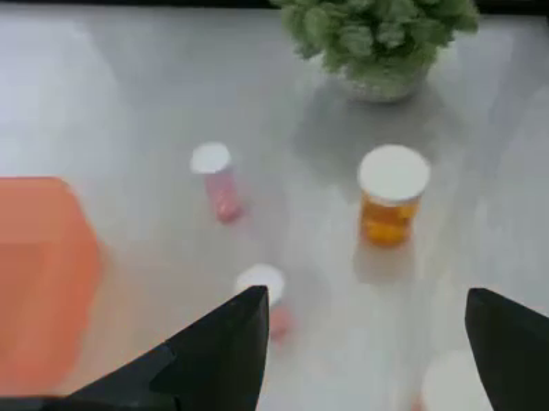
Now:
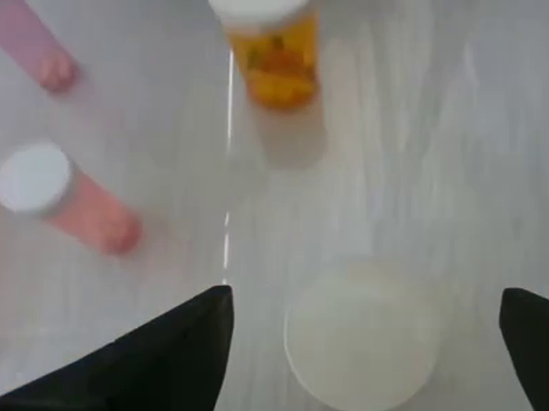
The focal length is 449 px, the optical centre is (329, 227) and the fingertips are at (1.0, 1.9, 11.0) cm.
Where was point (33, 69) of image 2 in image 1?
[215, 208]
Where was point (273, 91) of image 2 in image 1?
[380, 234]
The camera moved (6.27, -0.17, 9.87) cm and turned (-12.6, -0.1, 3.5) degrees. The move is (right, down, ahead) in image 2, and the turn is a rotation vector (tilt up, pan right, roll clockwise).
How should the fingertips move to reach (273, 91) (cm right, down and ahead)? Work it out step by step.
Same point in image 1: (380, 234)
Lens distortion: small
With the camera's turn undone = (380, 234) rotated by (12.6, 0.1, -3.5) degrees = (379, 131)
Shift in x = 379 - 273 = 106 px
Pixels from centre = 379 - 329 = 50 px
Depth = (focal length × move right - pixels from centre × move ahead) / shift = (449 × 6.27 - 50 × 9.87) / 106 = (2815.23 - 493.5) / 106 = 2321.73 / 106 = 21.9 cm
Right of the camera = (x - centre x) × depth / focal length = (273 - 329) × 21.9 / 449 = -2.7 cm
Down from the camera = (y - centre y) × depth / focal length = (91 - 227) × 21.9 / 449 = -6.6 cm
From the fingertips = (right, down, depth) - fingertips = (-2.7, -6.6, 21.9) - (1.0, 1.9, 11.0) = (-3.7, -8.5, 10.9) cm
Would the fingertips close on that exact spot? no
